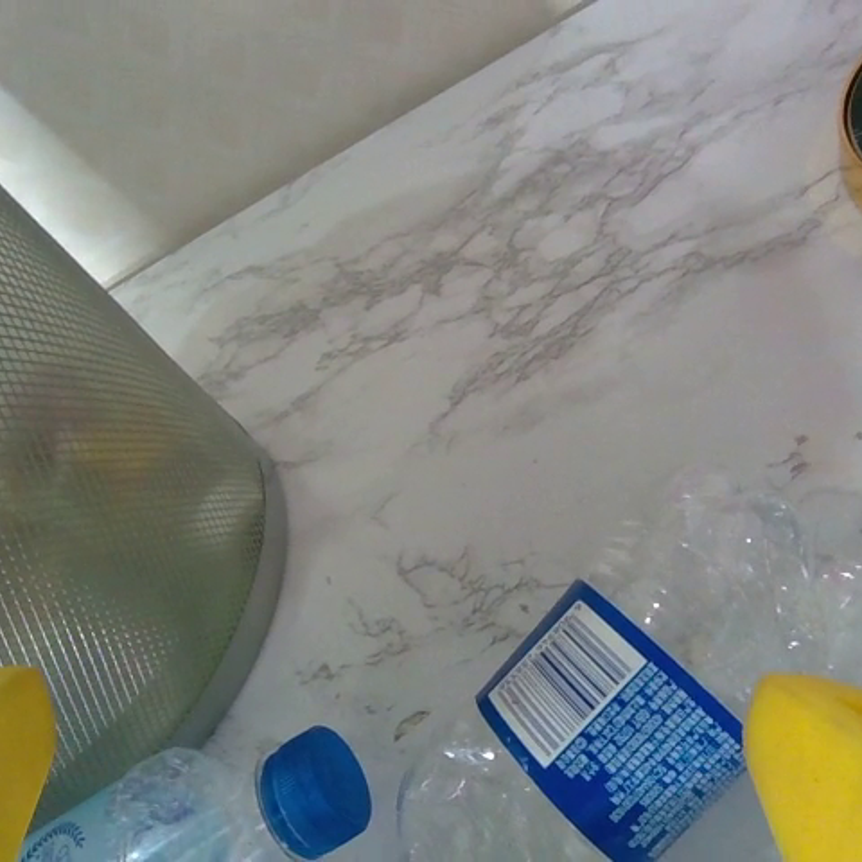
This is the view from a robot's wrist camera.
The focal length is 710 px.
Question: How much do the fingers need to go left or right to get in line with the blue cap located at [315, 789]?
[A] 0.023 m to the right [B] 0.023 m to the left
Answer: [B] 0.023 m to the left

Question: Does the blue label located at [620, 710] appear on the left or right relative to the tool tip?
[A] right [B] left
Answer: [A] right

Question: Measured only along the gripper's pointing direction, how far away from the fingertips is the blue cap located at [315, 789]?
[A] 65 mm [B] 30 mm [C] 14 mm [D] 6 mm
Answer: [A] 65 mm

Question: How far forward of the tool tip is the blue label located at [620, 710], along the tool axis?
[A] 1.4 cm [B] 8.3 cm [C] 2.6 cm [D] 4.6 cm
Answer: [D] 4.6 cm

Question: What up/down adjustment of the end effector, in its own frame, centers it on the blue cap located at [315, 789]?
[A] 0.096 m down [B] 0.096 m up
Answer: [A] 0.096 m down

